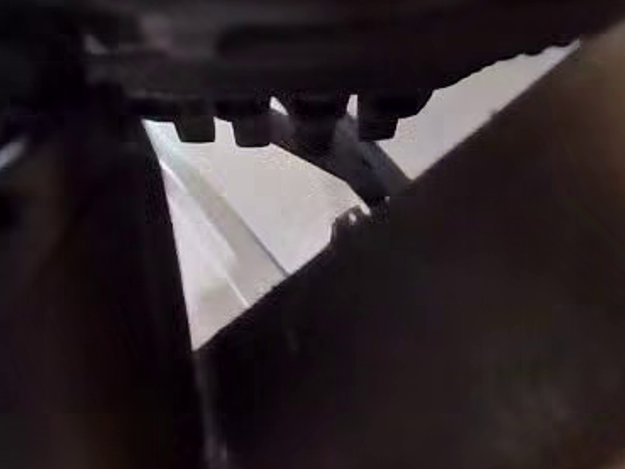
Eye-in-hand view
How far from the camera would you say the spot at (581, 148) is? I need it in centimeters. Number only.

9.5

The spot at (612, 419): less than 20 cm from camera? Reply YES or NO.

YES

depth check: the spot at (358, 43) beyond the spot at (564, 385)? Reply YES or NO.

NO

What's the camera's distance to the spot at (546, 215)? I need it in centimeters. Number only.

9.4

